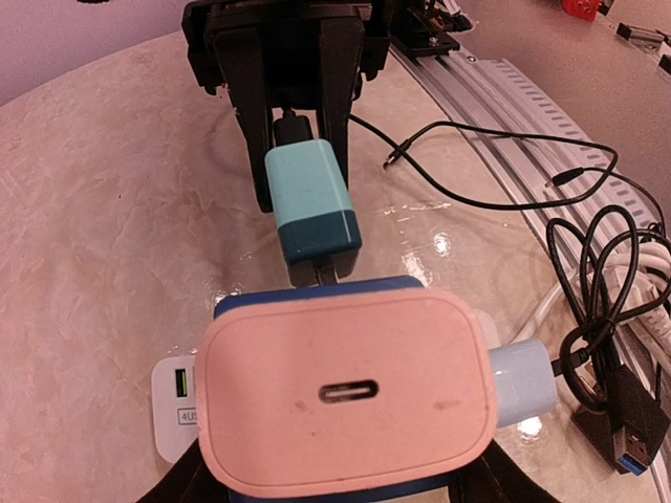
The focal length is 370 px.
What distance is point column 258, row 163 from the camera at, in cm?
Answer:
14.1
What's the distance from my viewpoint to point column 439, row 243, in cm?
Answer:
22.3
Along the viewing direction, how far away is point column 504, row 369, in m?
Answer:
0.102
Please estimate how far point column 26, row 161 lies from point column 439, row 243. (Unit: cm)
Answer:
42.5
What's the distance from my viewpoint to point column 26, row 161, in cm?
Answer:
30.1
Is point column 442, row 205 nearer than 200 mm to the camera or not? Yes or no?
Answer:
No.
